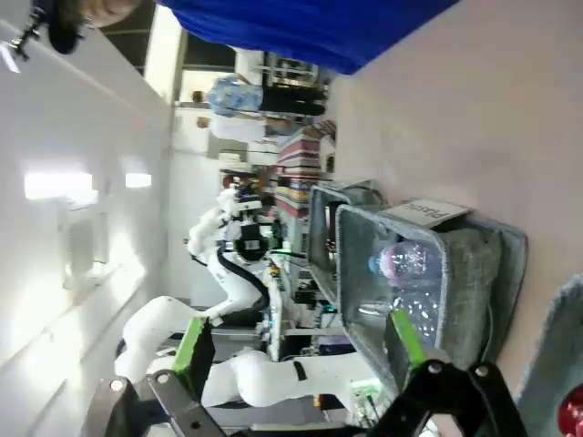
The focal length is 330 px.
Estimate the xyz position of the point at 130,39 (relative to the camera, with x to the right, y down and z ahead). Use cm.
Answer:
(-247.3, -284.3, 403.1)

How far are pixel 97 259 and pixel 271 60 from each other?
10.367 feet

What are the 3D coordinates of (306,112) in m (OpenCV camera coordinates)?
(0.172, -1.313, 3.671)

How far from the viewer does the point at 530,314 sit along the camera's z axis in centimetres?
25.4

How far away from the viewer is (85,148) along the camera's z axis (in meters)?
2.509

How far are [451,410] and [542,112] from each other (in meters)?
0.304

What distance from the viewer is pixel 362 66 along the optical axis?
710 mm

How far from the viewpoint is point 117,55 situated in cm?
277.9

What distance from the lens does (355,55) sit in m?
0.650

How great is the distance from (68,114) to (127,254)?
6.399 ft

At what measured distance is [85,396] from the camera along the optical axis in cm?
227.6

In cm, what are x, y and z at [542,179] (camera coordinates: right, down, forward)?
(24.3, -4.4, 25.0)

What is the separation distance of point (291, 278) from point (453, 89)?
197.9cm

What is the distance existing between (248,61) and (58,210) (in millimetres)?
2916

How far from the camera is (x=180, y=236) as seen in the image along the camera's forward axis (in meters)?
5.045

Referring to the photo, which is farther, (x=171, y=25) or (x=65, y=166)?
(x=171, y=25)

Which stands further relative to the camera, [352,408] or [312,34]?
[352,408]

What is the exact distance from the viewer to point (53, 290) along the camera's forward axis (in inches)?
79.67

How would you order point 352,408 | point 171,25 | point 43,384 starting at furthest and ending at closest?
point 171,25 → point 43,384 → point 352,408

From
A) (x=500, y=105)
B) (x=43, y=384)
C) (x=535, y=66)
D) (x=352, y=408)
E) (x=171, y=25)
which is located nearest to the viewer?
(x=535, y=66)

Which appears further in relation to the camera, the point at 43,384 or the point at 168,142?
the point at 168,142

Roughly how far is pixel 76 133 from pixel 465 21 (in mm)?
2920

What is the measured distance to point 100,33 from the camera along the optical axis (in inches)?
91.75
